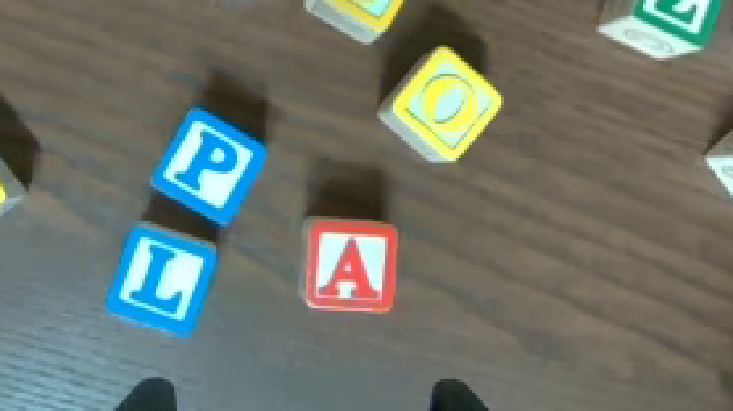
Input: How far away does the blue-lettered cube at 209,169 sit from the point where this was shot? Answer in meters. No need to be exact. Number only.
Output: 0.29
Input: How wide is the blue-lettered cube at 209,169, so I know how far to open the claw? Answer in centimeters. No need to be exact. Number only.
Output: 3
